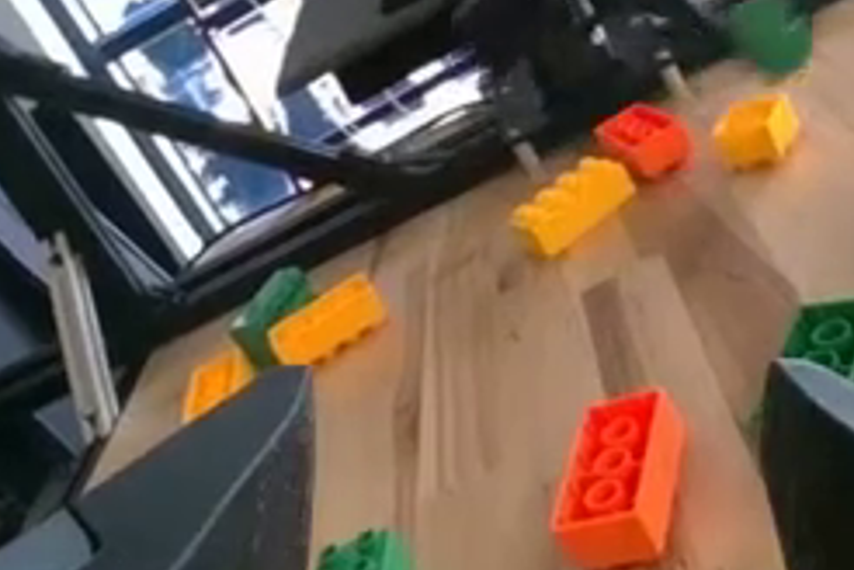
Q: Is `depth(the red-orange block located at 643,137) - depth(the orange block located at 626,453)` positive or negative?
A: Positive
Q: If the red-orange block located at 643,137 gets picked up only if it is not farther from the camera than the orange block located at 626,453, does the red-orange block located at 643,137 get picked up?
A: No
